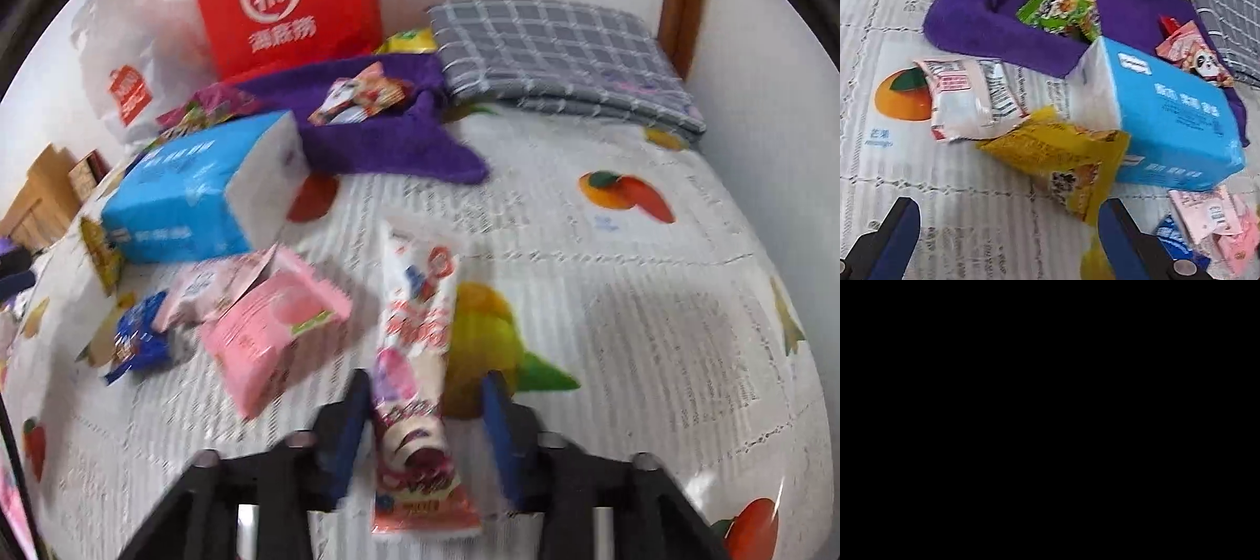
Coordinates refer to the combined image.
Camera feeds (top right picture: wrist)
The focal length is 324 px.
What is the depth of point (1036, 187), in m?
0.206
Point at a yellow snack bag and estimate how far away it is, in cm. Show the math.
Location: (1062, 160)
Edges: (1003, 134), (1114, 181)
Apparent size = √((1114 - 1003)² + (181 - 134)²) = 121 px
Actual size ≈ 7.1 cm
Depth = focal length × actual size / apparent size = 324 × 7.1 / 121 = 19.0 cm
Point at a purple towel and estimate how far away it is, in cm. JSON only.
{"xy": [973, 18], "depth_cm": 22.2}
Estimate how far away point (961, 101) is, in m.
0.198
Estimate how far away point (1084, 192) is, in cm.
18.5
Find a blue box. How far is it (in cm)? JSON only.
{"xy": [1167, 118], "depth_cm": 20.1}
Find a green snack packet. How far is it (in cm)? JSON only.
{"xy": [1062, 8], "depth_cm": 25.6}
